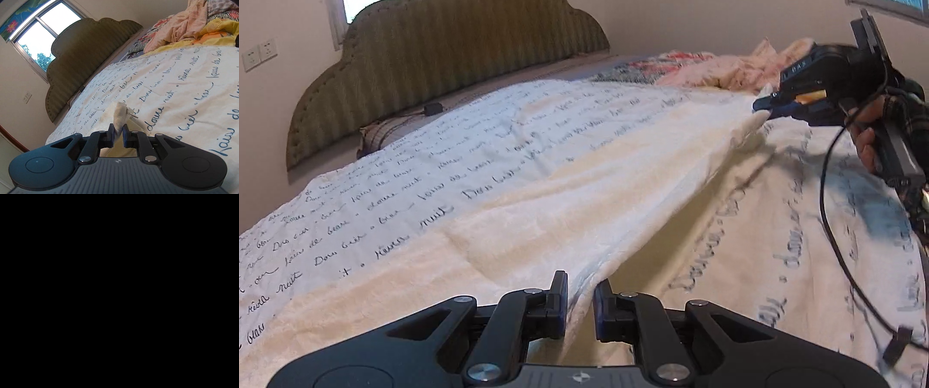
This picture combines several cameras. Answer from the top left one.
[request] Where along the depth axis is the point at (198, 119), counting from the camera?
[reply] 12.0 centimeters
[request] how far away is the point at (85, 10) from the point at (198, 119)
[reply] 191.1 centimeters
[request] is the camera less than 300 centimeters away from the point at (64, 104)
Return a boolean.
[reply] true
